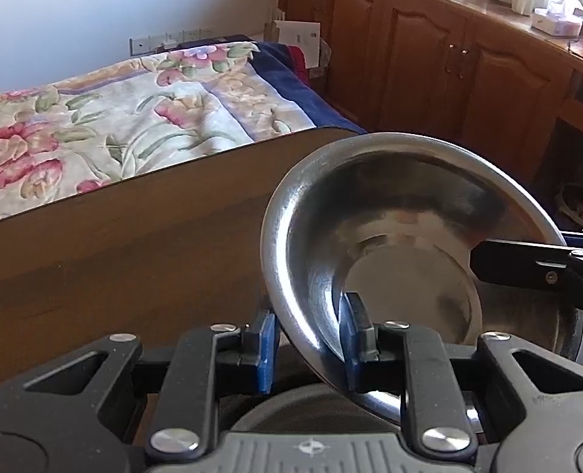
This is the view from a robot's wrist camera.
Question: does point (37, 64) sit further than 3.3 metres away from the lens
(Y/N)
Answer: N.

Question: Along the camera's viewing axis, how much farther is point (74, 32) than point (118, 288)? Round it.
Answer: 1.4 metres.

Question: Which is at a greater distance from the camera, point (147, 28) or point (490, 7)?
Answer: Point (147, 28).

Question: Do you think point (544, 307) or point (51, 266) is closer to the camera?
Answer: Point (544, 307).

